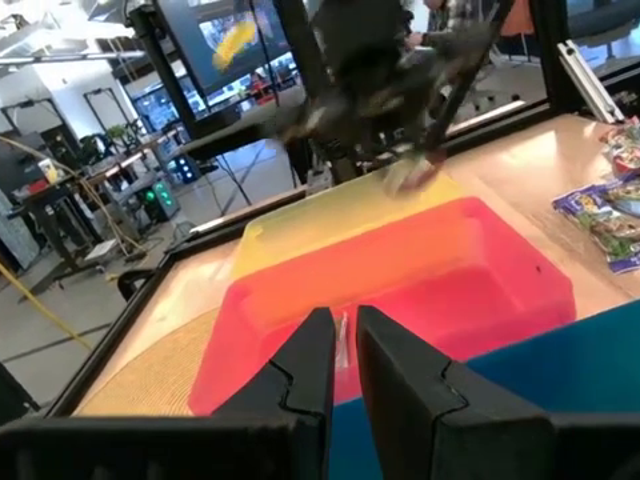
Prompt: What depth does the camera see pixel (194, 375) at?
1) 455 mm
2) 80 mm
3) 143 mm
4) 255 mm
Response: 1

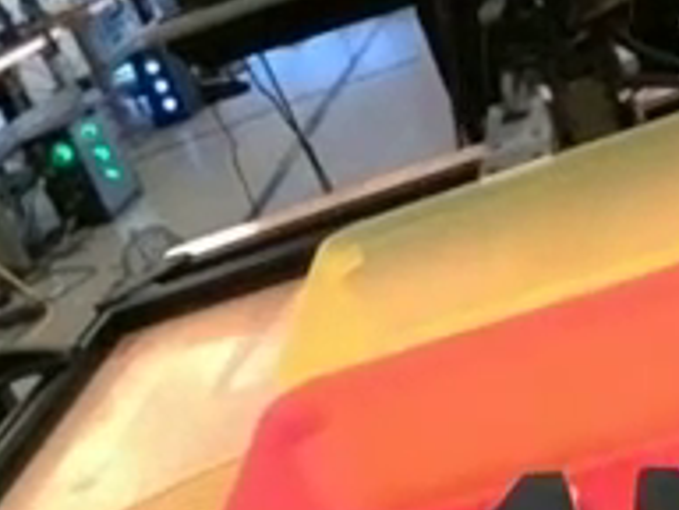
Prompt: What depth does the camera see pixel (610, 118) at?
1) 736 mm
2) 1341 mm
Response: 1

